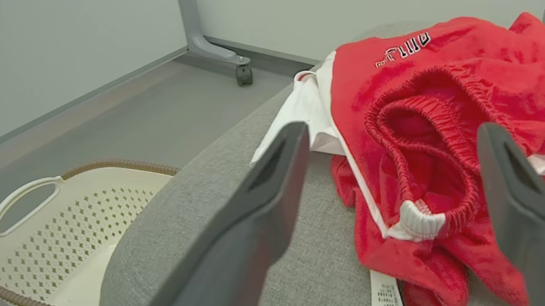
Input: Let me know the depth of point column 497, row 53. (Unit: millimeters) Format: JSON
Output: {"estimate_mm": 268}
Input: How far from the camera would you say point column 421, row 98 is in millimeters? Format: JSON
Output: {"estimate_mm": 214}
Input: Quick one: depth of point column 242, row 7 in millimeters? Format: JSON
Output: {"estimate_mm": 1025}
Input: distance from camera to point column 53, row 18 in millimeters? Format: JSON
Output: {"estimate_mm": 901}
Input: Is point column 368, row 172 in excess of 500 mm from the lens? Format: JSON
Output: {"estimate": false}
